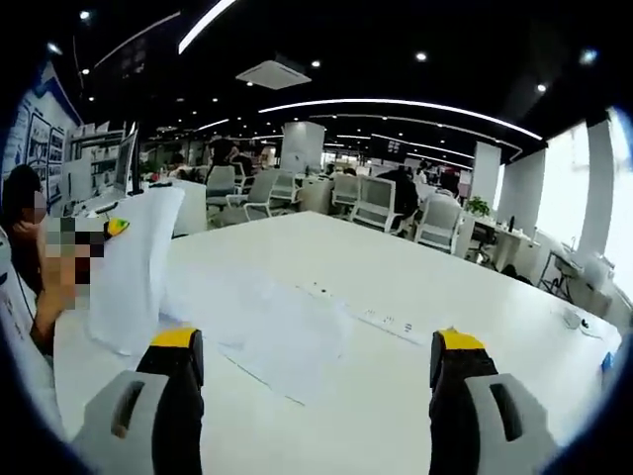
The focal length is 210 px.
how far away is the spot at pixel (488,220) from the camera in this shot
Round it.
about 233 centimetres
How much more remote from the camera is the spot at pixel (325,205) than the spot at pixel (299,401)? Round it.
about 372 centimetres
how much further is the spot at pixel (320,199) than the spot at pixel (171,285) from the cam
Round it.
about 338 centimetres
Which object has the greater depth, the spot at pixel (346,368) or the spot at pixel (327,332)?
the spot at pixel (327,332)
